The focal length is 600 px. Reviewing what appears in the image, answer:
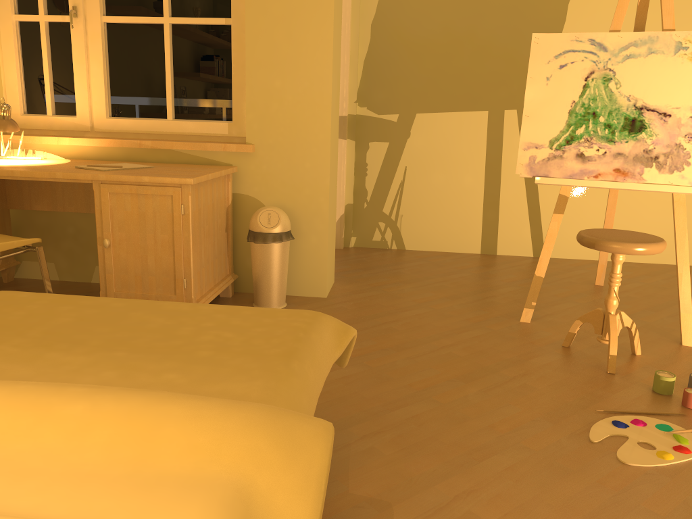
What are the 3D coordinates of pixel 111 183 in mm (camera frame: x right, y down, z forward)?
(-1043, -339, 2669)

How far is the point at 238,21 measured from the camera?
3226 mm

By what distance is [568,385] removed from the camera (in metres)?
2.36

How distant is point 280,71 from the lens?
3.14 m

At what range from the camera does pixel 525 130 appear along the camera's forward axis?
3.01 m

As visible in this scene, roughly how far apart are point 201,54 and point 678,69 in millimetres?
2413

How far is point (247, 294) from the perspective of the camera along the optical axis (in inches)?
134

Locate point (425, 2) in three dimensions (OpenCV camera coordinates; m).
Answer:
(0.57, -1.84, 4.28)

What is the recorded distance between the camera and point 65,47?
3.39 metres

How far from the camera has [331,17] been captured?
120 inches

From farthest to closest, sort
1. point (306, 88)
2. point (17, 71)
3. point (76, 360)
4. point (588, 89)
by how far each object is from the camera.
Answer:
point (17, 71) → point (306, 88) → point (588, 89) → point (76, 360)

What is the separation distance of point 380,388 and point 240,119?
1.81 m

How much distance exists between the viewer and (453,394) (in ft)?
7.37

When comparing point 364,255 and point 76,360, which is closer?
point 76,360

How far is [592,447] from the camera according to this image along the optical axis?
75.4 inches

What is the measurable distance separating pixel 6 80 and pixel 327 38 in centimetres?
189

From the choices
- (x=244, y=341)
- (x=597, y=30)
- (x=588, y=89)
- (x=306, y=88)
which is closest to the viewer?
(x=244, y=341)

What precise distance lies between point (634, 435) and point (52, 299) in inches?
75.7

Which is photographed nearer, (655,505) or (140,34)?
(655,505)

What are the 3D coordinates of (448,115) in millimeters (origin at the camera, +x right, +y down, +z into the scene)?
(758, -1063, 4437)

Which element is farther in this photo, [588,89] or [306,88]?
[306,88]

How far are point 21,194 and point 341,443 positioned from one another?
8.30 feet

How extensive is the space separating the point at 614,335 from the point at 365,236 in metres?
2.47
